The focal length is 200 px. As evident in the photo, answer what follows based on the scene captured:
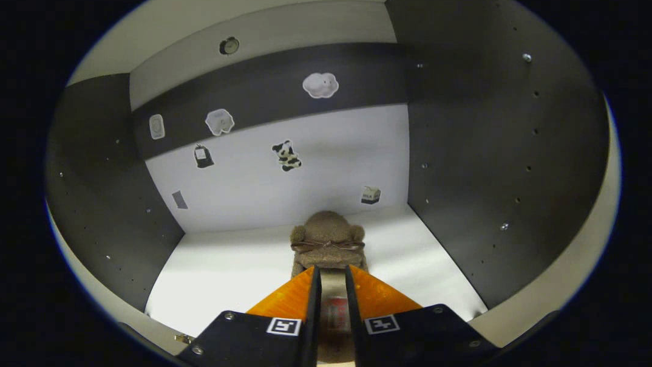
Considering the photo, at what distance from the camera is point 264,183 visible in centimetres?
34.1

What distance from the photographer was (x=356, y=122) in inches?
11.77

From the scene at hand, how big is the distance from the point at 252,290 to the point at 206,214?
224 mm

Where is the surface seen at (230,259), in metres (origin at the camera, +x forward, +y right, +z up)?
(0.306, -0.177, -0.163)

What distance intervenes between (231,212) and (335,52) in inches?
15.46

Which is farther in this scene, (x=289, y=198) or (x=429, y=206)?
(x=289, y=198)

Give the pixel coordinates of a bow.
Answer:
(353, 246)

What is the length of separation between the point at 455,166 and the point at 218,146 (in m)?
0.37

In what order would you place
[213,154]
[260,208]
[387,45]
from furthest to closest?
[260,208] > [213,154] > [387,45]

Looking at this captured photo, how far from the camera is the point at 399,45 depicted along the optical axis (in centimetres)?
21.8

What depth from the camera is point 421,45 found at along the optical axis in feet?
0.55

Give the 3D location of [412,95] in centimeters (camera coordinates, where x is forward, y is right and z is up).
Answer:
(24.9, 13.4, 15.4)

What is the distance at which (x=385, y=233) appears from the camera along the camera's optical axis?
1.038 ft

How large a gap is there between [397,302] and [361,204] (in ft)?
0.97

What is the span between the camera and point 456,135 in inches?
6.99

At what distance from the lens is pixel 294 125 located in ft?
0.97

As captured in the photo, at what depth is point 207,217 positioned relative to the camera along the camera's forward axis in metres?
0.37

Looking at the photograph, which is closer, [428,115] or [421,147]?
[428,115]
